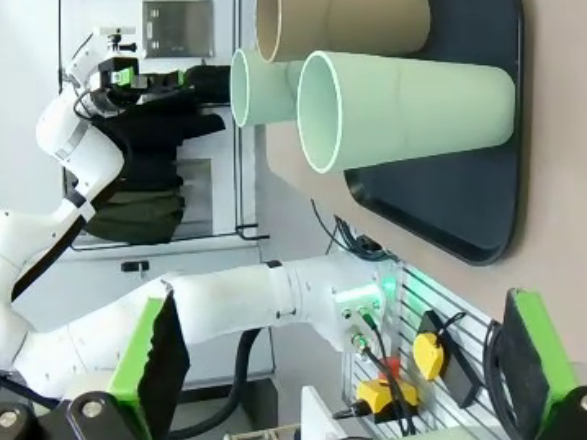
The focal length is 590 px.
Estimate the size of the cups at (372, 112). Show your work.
Actual span ≈ 17.2 cm
Opposite edges: (296, 112), (515, 112)
Span in pixels = 515 − 296 = 219 px
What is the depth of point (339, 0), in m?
0.52
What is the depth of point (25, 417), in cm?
9.1
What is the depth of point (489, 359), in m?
0.71
